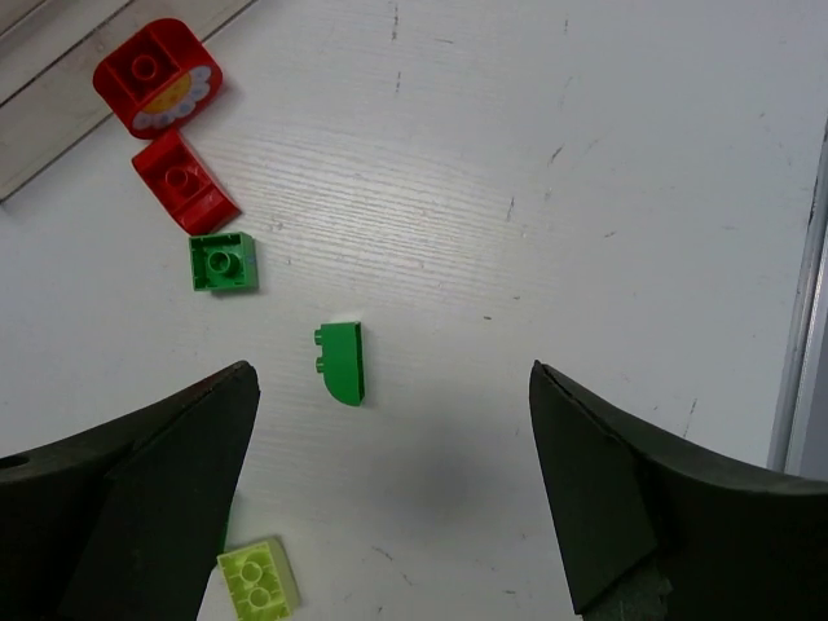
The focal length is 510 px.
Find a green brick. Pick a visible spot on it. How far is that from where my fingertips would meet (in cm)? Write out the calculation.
Where the fingertips would meet: pixel (392, 374), depth ≈ 14.9 cm
Green brick: pixel (256, 572), depth ≈ 30.2 cm
Ahead = object depth - fingertip depth = 30.2 - 14.9 = 15.3 cm
Right of the fingertips ≈ -8.8 cm
Down from the fingertips ≈ 13.6 cm
Distance = sqrt(ahead^2 + right^2 + down^2) = sqrt(15.3^2 + (-8.8)^2 + 13.6^2) = 22.3 cm
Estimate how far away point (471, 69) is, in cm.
31.2
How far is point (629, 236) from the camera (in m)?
0.315
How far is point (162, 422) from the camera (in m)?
0.096
